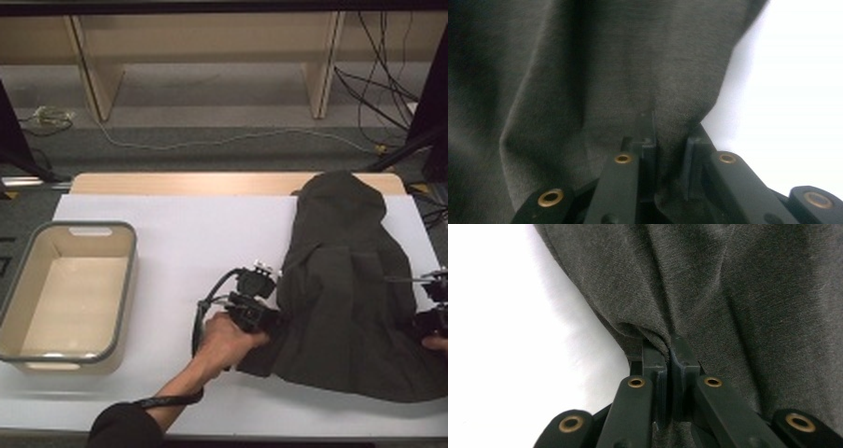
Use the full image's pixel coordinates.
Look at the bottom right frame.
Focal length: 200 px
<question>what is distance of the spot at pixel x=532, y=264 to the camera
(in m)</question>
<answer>0.138</answer>
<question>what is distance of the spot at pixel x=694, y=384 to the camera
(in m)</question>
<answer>0.079</answer>
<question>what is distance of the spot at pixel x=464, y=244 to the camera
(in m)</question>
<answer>0.126</answer>
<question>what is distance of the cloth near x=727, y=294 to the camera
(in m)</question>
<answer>0.143</answer>
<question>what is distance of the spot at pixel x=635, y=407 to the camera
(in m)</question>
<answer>0.060</answer>
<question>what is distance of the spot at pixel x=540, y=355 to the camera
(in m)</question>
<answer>0.125</answer>
